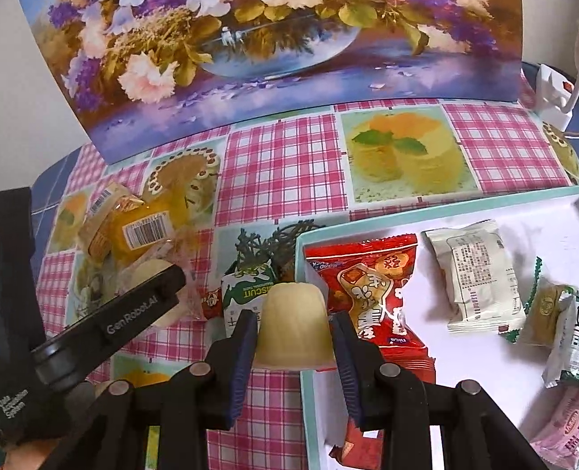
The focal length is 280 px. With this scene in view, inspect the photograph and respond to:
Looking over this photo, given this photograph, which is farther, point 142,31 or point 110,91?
point 110,91

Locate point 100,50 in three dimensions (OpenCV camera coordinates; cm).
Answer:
(-23.0, -22.9, 21.9)

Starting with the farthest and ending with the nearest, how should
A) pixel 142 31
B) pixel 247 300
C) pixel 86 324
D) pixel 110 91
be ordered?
pixel 110 91 → pixel 142 31 → pixel 247 300 → pixel 86 324

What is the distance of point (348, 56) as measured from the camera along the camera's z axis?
0.758ft

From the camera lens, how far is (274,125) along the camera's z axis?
287 millimetres

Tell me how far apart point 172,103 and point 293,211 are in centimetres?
21.0

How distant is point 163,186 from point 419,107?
302mm

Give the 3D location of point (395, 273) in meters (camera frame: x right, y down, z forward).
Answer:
(0.063, 0.023, 0.154)

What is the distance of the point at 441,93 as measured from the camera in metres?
0.242

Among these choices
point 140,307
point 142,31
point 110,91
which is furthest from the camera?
point 110,91

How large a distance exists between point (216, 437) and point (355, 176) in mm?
249

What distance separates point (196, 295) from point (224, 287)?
0.046 metres

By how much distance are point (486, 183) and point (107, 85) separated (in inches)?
17.29

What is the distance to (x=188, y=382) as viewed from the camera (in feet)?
0.230

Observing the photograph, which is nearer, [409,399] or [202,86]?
[409,399]

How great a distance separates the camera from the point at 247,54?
23.9cm

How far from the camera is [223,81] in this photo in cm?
26.5

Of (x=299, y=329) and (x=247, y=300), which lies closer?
(x=299, y=329)

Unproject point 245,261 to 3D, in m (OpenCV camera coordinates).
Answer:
(-0.037, 0.022, 0.228)

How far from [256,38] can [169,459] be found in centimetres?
30.9

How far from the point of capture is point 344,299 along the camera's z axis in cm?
16.3

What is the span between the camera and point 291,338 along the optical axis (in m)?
0.109

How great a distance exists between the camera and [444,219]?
178 millimetres
